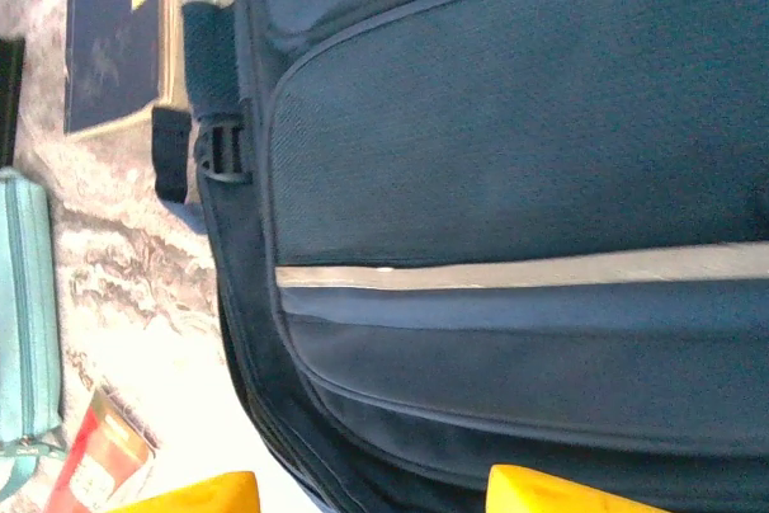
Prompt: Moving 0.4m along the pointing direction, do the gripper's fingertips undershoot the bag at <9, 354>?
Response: Nope

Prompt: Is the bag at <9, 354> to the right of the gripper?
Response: Nope

